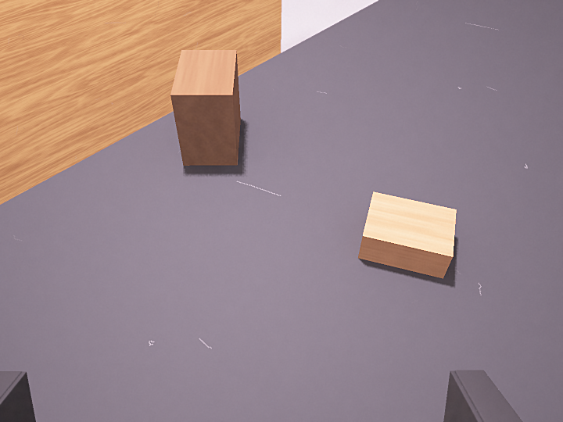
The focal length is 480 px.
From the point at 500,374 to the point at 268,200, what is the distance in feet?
0.51

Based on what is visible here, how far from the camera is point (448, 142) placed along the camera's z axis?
1.110 ft

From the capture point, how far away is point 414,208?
0.27 m

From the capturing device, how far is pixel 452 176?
0.32 m

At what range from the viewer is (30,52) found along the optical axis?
581mm

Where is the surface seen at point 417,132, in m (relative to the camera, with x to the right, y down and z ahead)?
(0.098, -0.057, 0.346)

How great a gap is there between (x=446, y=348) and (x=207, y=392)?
11.5 centimetres

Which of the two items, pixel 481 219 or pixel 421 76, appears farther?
pixel 421 76

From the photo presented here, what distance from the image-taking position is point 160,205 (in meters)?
0.29

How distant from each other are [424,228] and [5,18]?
0.53 metres

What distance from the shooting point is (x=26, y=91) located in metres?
0.60

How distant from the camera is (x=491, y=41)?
0.44m

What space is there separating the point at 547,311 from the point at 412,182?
0.354 ft

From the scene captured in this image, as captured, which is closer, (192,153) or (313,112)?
(192,153)

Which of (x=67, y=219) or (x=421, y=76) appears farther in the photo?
(x=421, y=76)

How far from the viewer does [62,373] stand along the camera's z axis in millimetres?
220

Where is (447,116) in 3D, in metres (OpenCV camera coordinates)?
(0.124, -0.071, 0.360)
